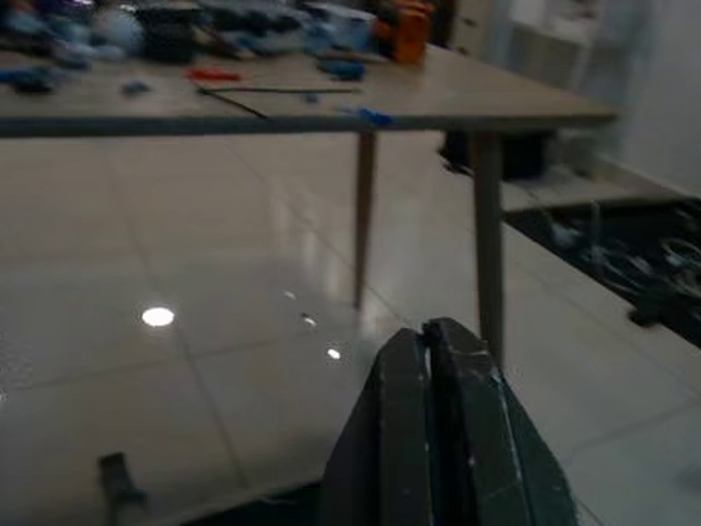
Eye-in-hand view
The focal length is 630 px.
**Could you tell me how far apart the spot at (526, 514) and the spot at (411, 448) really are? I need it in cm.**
about 1.5 cm

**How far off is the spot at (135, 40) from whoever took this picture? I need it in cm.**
about 83.9 cm

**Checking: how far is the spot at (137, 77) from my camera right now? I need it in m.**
about 0.770 m

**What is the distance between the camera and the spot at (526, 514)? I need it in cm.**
about 6.6 cm

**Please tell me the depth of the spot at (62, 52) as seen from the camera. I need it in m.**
about 0.808 m

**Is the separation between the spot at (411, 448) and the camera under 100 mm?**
yep

